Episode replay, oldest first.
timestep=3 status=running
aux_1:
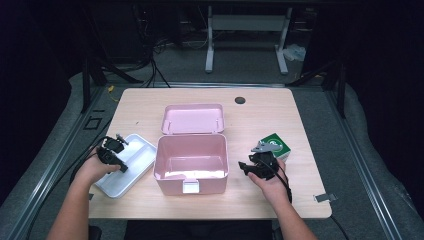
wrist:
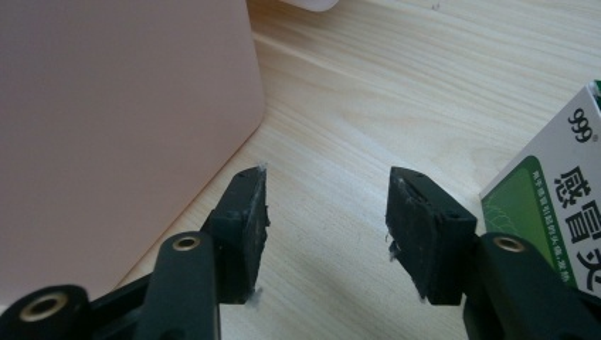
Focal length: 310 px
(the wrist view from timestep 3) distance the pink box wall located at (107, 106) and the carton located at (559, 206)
About 149mm, straight-line.
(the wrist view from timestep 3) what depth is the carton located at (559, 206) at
Looks like 100mm.
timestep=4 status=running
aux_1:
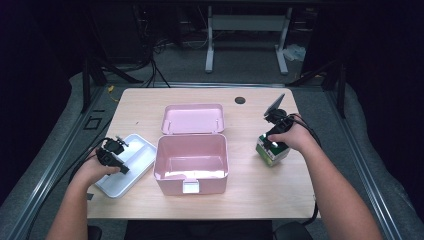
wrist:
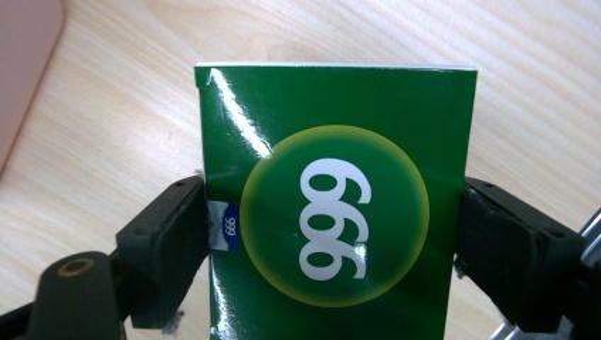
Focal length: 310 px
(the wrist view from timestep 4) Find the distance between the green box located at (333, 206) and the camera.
Roughly 86mm.
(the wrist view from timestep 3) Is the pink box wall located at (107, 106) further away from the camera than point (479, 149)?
No
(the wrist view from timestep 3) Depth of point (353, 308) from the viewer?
Depth: 135mm.
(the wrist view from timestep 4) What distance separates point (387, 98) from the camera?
Roughly 80mm.
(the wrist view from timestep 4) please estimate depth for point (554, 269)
Roughly 63mm from the viewpoint.
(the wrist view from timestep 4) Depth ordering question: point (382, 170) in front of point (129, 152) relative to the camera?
Yes
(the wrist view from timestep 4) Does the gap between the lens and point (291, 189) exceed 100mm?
No
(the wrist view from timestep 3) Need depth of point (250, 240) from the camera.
I'd estimate 76mm.
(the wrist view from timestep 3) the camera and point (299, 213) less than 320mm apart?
Yes
